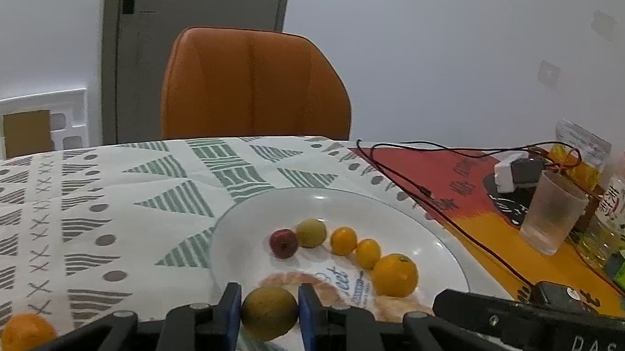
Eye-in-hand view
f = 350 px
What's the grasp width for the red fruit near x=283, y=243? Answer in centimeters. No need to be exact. 2
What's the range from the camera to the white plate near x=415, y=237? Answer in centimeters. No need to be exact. 30
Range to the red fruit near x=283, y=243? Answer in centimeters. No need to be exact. 28
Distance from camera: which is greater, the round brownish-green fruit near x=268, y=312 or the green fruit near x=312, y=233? green fruit
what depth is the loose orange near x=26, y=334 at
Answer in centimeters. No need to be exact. 15
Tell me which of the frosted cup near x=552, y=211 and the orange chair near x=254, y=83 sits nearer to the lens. frosted cup
